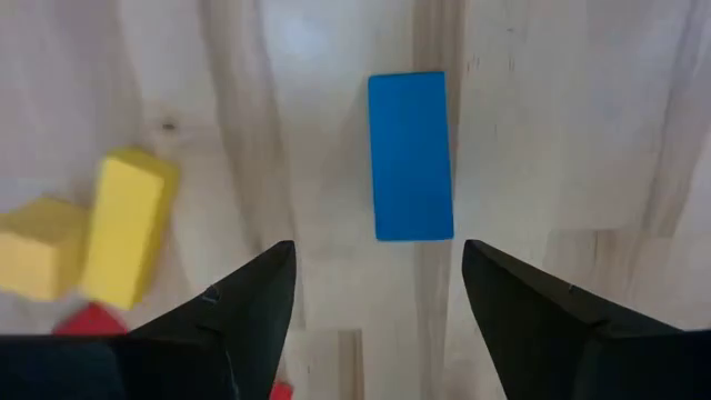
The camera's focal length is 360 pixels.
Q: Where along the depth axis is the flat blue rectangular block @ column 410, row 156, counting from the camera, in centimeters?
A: About 12.7 cm from the camera.
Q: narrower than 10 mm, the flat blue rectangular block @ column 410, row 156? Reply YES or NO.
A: NO.
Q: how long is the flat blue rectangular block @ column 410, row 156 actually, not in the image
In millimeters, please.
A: I'd guess 59 mm.
